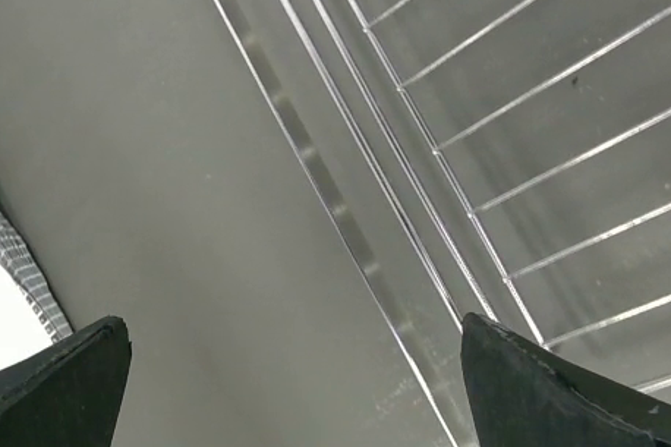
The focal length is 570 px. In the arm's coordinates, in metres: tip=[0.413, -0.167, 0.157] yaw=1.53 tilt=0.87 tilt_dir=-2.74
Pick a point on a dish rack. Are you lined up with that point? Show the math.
Dish rack: pixel (534, 66)
Where the gripper would land if lowered straight down: (428, 267)
Gap right in the picture ≈ 0.044 m
Gap up in the picture ≈ 0.086 m
Picture right, in the arm's axes = (cos(yaw), sin(yaw)) = (cos(1.53), sin(1.53)) = (0.041, 0.999)
Picture up, in the arm's axes = (-sin(yaw), cos(yaw)) = (-0.999, 0.041)
Move = gap right · picture right + gap up · picture up = 0.044 · (0.041, 0.999) + 0.086 · (-0.999, 0.041) = (-0.084, 0.047) m
Goal = tip + move = (0.413, -0.167) + (-0.084, 0.047) = (0.329, -0.120) m
Distance to move = √((-0.084)² + 0.047²) = 0.096 m
Lined up (within 0.02 m)? 0.096 ≥ 0.02, so no
